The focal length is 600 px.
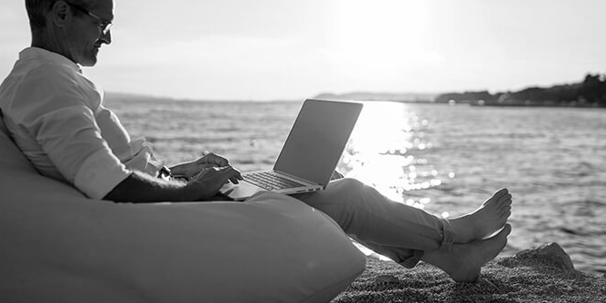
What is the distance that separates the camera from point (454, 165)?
1342 cm

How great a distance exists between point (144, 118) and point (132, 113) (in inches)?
179

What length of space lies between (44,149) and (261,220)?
83 cm

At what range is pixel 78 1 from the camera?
7.68 feet

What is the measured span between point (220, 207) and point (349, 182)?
757mm

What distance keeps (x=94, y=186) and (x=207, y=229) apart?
44cm

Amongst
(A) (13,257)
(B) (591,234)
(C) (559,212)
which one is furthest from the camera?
(C) (559,212)

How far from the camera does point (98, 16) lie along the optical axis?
242 cm

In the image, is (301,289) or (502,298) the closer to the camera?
(301,289)

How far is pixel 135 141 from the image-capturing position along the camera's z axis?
2.68 m

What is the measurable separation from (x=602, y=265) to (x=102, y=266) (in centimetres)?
471

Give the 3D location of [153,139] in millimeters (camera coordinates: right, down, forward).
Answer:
(-4219, -347, 16987)

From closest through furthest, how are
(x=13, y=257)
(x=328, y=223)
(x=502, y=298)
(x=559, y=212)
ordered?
1. (x=13, y=257)
2. (x=328, y=223)
3. (x=502, y=298)
4. (x=559, y=212)

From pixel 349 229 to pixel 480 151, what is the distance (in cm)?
1532

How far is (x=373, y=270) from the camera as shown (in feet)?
11.9

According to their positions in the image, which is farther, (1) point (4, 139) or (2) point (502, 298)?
(2) point (502, 298)

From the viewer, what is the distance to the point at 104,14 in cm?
242

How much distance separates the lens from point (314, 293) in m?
2.37

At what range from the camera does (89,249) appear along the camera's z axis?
80.9 inches

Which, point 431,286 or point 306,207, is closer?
point 306,207

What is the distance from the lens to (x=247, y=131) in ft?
71.1

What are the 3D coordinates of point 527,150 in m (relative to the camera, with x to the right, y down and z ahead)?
(6.53, -0.04, 17.37)

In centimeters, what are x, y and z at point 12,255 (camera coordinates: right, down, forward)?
(-99, 36, 206)
